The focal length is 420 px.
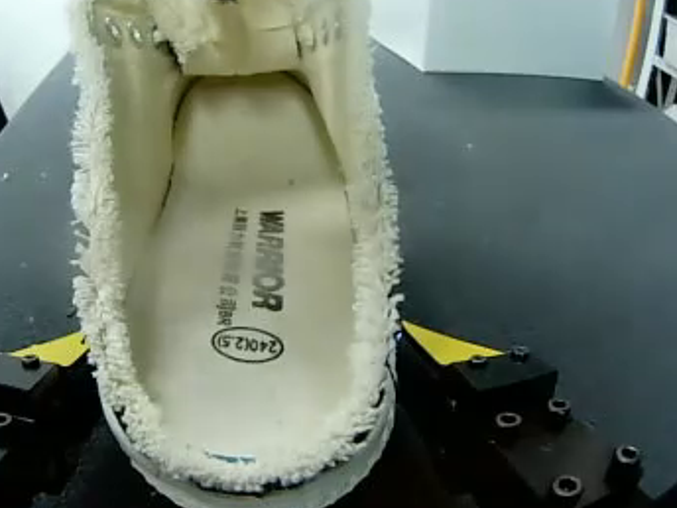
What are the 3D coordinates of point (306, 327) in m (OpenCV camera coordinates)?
(-0.008, 0.019, 0.105)

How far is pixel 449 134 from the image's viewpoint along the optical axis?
258mm

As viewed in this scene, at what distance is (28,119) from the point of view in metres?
0.24

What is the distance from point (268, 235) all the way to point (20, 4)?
65.65 inches

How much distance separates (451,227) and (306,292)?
97 mm

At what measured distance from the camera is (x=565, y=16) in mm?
350

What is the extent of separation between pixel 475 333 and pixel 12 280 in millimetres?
180

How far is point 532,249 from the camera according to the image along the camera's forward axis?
18.0 centimetres

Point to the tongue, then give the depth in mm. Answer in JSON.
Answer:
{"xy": [199, 14], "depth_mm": 132}

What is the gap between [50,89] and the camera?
0.28m

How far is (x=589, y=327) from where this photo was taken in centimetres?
14.6

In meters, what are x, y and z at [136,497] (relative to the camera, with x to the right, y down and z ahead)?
(-0.049, 0.068, 0.088)

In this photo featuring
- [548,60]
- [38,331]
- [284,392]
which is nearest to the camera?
[284,392]

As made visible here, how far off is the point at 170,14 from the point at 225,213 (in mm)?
80

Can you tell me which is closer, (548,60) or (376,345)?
(376,345)

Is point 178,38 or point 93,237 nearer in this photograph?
point 93,237

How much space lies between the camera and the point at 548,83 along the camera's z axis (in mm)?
372

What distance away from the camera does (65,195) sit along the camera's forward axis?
0.17 meters
